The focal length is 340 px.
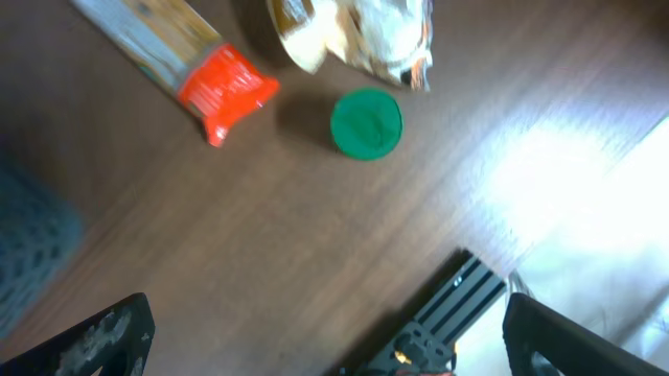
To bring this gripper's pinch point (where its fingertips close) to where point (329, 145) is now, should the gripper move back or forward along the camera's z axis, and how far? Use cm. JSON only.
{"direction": "forward", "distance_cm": 29.6}

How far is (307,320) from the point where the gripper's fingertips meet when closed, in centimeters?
34.7

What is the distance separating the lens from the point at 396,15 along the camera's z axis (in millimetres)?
331

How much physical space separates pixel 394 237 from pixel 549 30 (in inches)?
11.40

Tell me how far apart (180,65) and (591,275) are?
20.78 inches

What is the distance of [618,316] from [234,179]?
49.6 centimetres

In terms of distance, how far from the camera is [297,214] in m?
0.400

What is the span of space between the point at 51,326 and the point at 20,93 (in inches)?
11.15

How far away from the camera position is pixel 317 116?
0.387m

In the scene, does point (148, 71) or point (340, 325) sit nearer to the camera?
point (148, 71)

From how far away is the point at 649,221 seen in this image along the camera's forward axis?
1.310 ft

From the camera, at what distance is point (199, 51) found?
13.61 inches

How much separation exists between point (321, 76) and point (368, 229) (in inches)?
7.23

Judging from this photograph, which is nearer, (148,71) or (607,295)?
(148,71)

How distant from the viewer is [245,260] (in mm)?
407

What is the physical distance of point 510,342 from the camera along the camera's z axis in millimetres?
91

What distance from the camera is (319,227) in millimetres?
402

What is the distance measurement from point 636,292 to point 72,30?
0.730 m

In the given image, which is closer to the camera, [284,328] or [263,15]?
[263,15]

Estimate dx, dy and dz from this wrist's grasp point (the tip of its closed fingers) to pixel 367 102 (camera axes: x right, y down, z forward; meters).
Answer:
(0.032, -0.110, 0.208)

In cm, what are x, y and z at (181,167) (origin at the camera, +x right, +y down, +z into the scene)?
(-17.5, -2.3, 39.4)

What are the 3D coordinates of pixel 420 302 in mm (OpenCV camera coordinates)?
(109, 141, 413)

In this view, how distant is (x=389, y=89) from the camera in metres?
0.383

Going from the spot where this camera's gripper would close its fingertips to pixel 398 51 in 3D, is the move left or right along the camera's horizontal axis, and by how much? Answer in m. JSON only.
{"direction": "right", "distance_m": 0.068}

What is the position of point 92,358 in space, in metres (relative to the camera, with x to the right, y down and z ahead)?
(-0.050, 0.036, 0.070)
